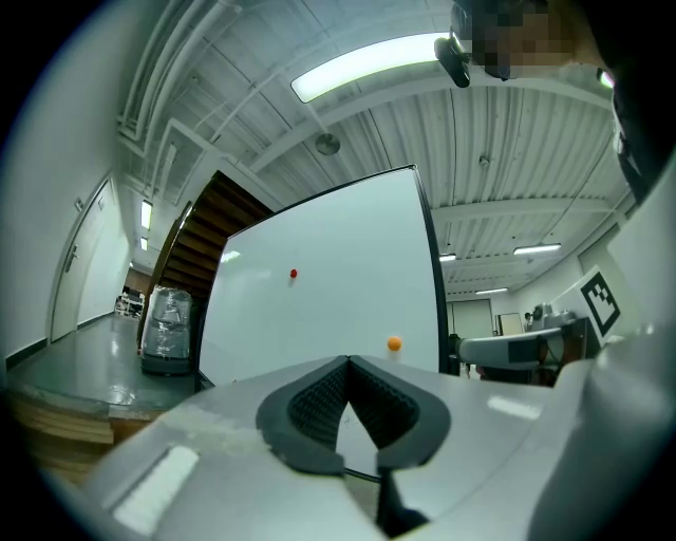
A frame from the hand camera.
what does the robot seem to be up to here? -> Possibly working at a whiteboard
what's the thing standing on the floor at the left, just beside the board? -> It's a tall object wrapped in clear plastic with a dark base.
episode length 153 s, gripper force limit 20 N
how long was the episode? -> 153 s
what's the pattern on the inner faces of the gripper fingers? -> They have a fine, dark textured grid pattern.
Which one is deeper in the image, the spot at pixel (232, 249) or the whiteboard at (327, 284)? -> The spot at pixel (232, 249)
